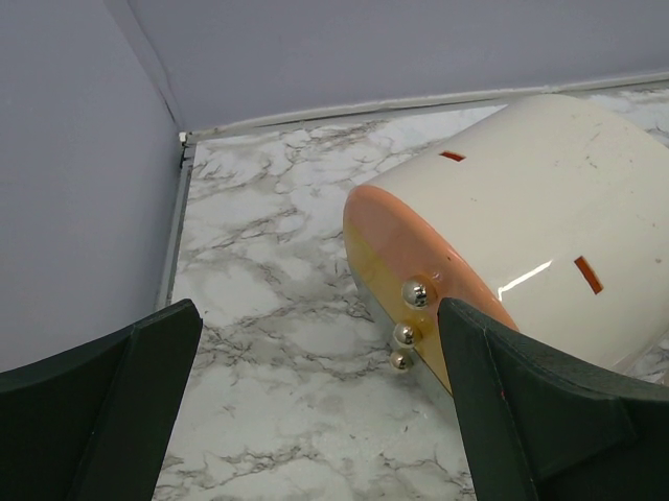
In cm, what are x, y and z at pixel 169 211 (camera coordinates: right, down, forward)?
(-26.0, -6.9, 62.9)

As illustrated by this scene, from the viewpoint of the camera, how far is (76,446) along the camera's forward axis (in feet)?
0.256

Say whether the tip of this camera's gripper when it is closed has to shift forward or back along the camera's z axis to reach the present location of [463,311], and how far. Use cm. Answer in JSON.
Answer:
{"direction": "back", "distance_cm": 2.3}

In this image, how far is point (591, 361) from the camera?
226 mm

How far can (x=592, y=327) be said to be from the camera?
0.224m

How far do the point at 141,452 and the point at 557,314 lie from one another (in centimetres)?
20.5

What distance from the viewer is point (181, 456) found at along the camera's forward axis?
42.3 centimetres

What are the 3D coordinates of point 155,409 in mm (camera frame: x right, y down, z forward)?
(-50, 42, 111)

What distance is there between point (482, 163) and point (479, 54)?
0.445m

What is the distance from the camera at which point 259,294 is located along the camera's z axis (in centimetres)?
51.1

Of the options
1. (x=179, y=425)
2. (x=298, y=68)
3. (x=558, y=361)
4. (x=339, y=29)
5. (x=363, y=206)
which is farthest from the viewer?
(x=298, y=68)

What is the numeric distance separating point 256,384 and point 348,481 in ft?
0.457

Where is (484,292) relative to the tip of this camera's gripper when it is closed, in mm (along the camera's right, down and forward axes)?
(85, 1, 68)

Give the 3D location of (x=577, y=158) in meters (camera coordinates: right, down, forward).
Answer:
(0.152, -0.062, 0.258)

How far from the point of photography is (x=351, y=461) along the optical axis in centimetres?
40.5

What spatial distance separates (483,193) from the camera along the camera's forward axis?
0.249 m

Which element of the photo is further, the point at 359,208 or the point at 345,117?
the point at 345,117

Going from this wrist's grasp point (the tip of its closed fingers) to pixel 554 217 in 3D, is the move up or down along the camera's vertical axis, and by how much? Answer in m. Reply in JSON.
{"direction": "up", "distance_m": 0.041}

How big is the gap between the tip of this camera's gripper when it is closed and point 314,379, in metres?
0.324

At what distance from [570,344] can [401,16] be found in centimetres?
51.6

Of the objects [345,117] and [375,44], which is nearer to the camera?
[375,44]

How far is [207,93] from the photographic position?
64.9 cm

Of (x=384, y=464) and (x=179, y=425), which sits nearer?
(x=384, y=464)

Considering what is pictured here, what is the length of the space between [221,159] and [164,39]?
0.593ft

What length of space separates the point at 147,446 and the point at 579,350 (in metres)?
0.215

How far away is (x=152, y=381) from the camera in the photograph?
10.9cm

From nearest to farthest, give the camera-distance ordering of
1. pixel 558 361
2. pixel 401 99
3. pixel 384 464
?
pixel 558 361, pixel 384 464, pixel 401 99
